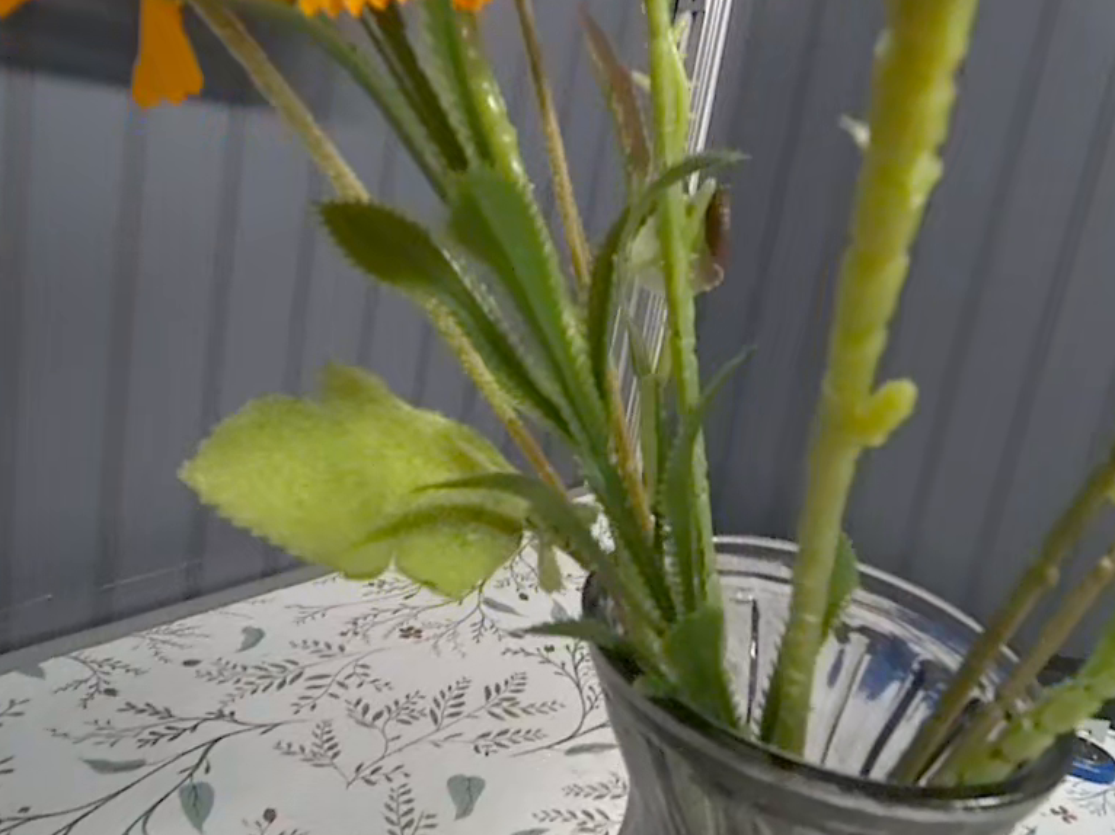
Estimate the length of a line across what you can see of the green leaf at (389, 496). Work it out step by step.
Physical span ≈ 4.7 cm
Edges: (237, 412), (506, 560)
Span in pixels = sqrt((506 - 237)^2 + (560 - 412)^2) = 307 px
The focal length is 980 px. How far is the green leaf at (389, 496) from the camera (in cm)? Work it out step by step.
Depth = focal length * physical span / span in pixels = 980 * 4.7 / 307 = 15.0 cm
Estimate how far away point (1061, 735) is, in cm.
16.3
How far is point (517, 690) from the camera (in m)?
0.562
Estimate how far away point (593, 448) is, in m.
0.154
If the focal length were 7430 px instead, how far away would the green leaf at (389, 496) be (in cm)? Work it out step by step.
Depth = focal length * physical span / span in pixels = 7430 * 4.7 / 307 = 113.7 cm
